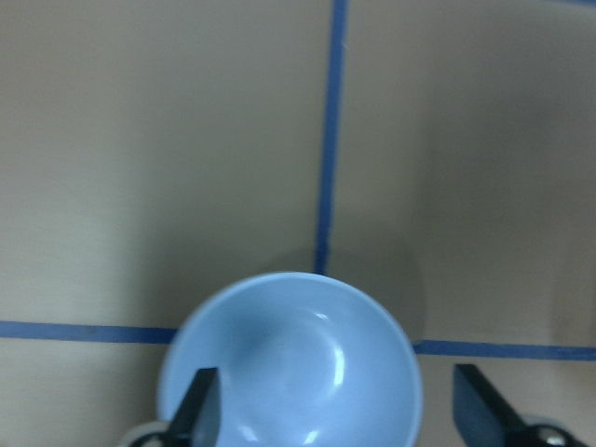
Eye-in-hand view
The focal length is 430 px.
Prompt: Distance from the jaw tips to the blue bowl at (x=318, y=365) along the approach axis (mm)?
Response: 112

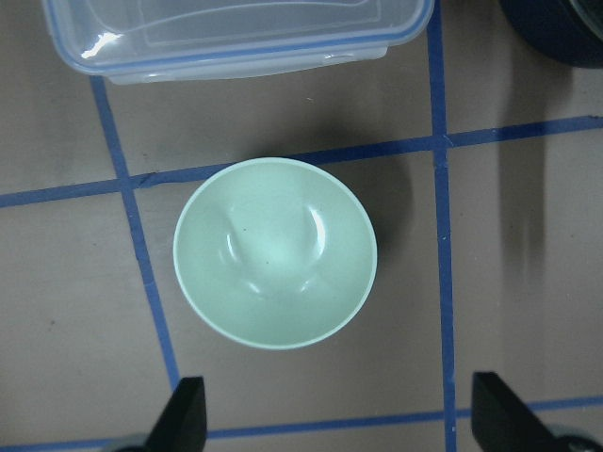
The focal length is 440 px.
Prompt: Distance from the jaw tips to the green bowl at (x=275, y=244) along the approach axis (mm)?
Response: 182

